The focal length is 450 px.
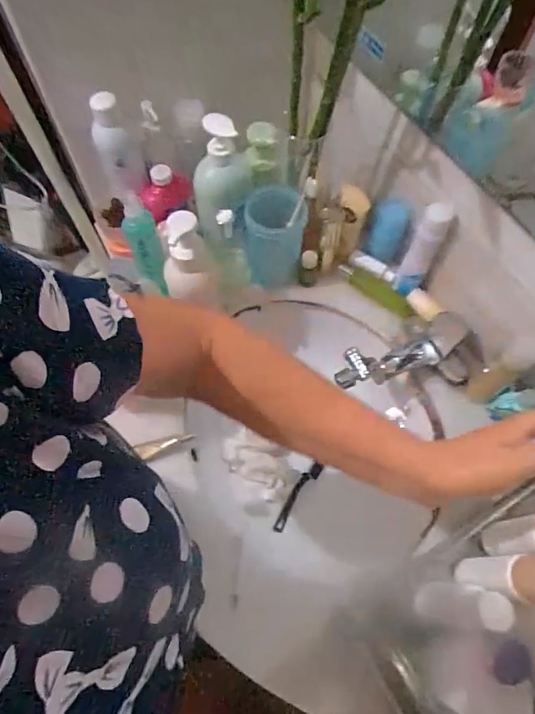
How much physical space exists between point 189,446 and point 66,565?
395 mm

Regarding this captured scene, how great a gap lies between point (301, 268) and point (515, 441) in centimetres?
43.0

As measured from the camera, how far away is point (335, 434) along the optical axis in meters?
0.363

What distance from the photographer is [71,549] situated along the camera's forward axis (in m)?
0.243

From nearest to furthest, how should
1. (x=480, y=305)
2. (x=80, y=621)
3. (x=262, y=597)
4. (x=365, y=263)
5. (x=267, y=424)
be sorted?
(x=80, y=621)
(x=267, y=424)
(x=262, y=597)
(x=480, y=305)
(x=365, y=263)

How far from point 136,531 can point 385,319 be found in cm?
54.5

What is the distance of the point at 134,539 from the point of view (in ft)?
0.898

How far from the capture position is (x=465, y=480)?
1.159ft

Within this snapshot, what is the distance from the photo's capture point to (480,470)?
351mm

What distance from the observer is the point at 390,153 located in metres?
0.665

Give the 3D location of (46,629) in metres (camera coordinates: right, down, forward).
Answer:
(-0.118, 0.146, 0.240)

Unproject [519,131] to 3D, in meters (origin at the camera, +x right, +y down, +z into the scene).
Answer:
(0.453, -0.404, 0.806)

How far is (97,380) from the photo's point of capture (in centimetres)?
26.4

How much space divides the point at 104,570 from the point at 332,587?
34.7 centimetres

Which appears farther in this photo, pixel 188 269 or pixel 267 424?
pixel 188 269

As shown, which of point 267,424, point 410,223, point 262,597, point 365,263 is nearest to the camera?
point 267,424

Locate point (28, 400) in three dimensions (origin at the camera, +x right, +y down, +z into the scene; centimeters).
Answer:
(-12.2, 2.2, 23.0)

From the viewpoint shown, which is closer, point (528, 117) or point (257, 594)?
point (257, 594)

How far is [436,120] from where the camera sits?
0.778 meters

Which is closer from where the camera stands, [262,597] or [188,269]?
[262,597]

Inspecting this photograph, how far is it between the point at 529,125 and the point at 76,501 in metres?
0.932

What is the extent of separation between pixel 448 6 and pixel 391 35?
0.319ft

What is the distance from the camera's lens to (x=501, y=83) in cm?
84.1
